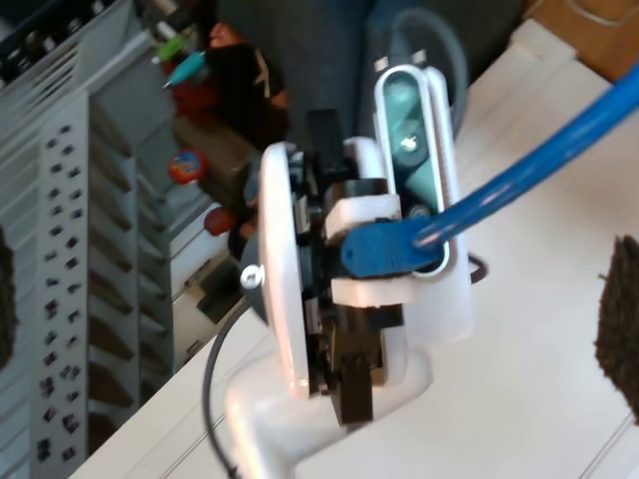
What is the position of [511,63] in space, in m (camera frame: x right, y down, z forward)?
(0.595, -0.561, 1.971)

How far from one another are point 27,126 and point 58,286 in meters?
1.127

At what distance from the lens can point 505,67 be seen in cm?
196.4

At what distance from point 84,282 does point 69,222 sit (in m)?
0.429

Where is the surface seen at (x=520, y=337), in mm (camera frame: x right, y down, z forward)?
(504, 261, 1591)

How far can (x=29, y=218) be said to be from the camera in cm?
335.1

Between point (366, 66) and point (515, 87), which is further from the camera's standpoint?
point (515, 87)

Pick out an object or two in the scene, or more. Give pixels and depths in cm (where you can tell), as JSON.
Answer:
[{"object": "cable", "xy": [519, 181]}, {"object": "grey perforated shelf", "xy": [60, 249], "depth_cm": 318.2}]

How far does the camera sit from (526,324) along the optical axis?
5.263 ft

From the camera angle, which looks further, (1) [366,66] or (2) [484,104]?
(2) [484,104]

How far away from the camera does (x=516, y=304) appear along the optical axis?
1.625 metres

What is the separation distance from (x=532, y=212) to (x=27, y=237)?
2.698 meters

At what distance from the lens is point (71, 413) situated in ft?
8.758

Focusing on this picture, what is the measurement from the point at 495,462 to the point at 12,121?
3.278 metres

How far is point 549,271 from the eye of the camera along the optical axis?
1.671 meters

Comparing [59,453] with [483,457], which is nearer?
[483,457]

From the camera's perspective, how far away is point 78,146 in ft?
11.538

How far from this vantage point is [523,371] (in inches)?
61.30
